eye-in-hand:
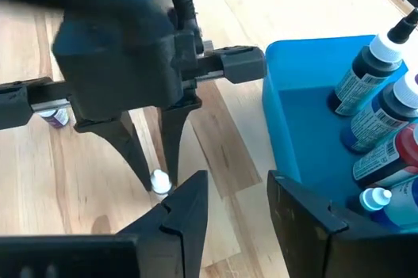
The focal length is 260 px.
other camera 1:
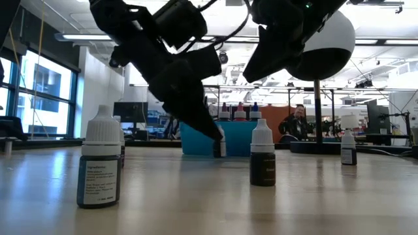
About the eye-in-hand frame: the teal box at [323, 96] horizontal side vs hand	right
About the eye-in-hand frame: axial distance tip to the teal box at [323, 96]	0.197 m
